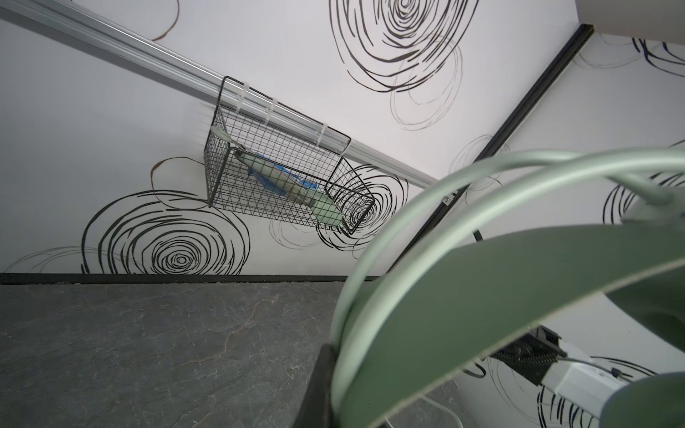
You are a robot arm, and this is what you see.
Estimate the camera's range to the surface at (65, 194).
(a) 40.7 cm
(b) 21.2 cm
a
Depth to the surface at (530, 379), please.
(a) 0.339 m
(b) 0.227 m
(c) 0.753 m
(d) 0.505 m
a
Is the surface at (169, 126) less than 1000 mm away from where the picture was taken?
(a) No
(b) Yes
b
